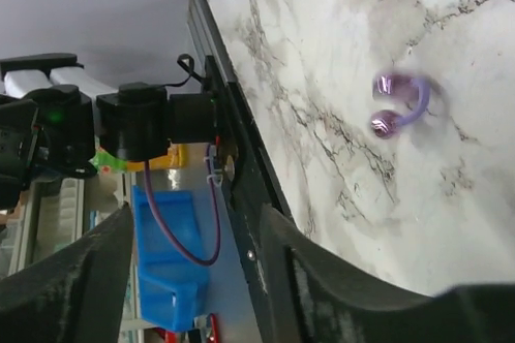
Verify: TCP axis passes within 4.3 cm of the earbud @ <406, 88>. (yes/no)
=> No.
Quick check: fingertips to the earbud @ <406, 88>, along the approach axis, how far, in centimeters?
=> 5.8 cm.
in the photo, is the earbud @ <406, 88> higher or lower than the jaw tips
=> Higher.
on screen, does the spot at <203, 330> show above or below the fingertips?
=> Below.
